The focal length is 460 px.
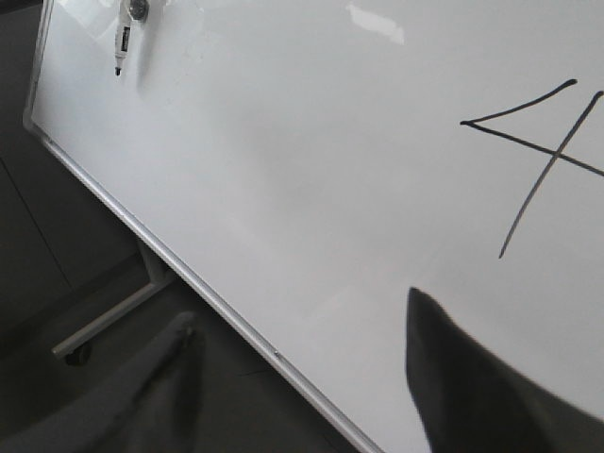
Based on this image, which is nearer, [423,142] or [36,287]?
[423,142]

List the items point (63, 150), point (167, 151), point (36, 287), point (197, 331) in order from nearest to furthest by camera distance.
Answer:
point (197, 331) < point (167, 151) < point (63, 150) < point (36, 287)

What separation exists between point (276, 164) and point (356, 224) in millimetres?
103

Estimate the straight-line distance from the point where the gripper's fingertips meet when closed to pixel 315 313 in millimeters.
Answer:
335

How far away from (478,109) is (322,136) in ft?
0.446

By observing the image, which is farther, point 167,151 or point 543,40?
point 167,151

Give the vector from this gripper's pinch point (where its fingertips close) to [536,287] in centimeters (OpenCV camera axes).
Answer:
(16.5, 1.9, 21.4)

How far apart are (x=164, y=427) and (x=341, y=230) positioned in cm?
34.2

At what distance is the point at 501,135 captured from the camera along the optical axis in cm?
33.6

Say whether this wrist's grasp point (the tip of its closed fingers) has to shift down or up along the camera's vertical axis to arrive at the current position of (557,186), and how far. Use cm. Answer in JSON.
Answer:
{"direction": "up", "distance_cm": 5.2}

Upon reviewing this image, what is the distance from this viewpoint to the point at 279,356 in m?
0.477

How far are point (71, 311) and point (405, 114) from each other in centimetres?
120.6

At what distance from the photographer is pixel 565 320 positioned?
32.2cm

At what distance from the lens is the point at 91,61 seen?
62.2 cm

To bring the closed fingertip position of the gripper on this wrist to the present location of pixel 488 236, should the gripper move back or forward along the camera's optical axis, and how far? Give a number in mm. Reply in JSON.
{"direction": "forward", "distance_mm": 230}

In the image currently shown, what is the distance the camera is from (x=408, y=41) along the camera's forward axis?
1.214 ft

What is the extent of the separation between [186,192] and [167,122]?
0.085 m

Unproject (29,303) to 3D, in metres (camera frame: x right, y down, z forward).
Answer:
(-0.674, 0.220, 1.173)

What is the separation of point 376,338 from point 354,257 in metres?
0.073

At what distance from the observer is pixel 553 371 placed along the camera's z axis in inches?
12.96

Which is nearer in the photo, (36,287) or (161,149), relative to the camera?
(161,149)

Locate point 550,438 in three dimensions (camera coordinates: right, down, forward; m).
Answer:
(0.033, 0.029, 0.061)

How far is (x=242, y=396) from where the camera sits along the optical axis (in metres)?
1.142

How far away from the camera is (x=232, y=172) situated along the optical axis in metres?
0.491

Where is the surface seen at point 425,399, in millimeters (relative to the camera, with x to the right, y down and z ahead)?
(27, 40, 102)

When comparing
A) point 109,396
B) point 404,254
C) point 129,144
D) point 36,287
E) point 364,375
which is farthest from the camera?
point 36,287

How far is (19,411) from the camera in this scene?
1.124m
